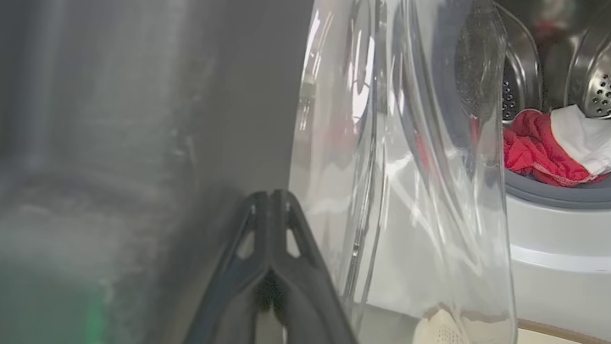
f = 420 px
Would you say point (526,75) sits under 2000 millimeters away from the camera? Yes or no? Yes
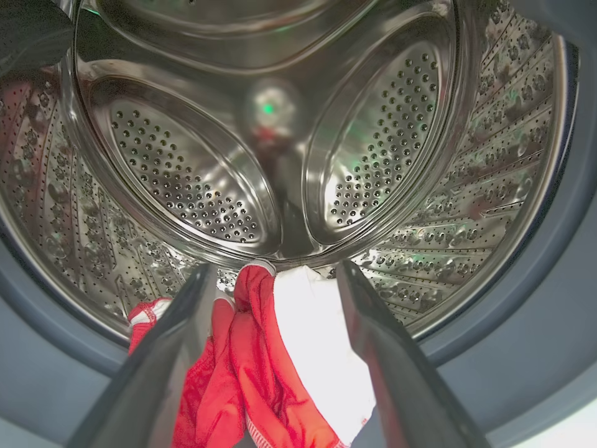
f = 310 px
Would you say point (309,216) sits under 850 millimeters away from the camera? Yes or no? Yes
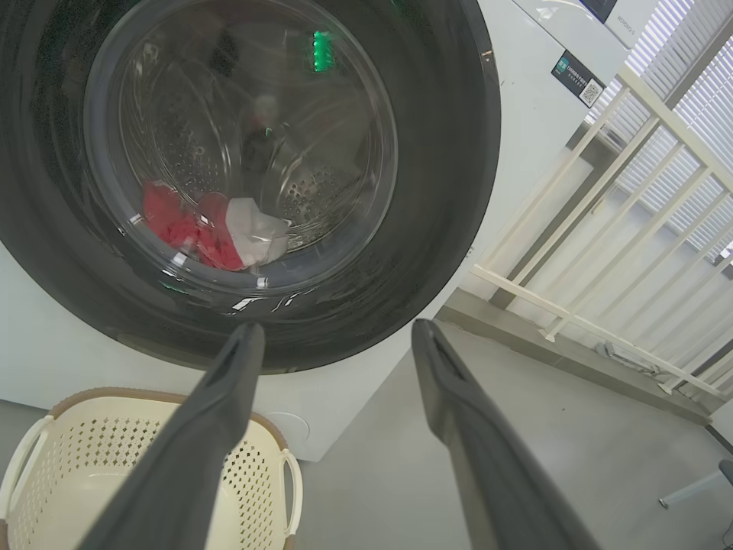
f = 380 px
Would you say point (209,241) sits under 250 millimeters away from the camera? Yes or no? No
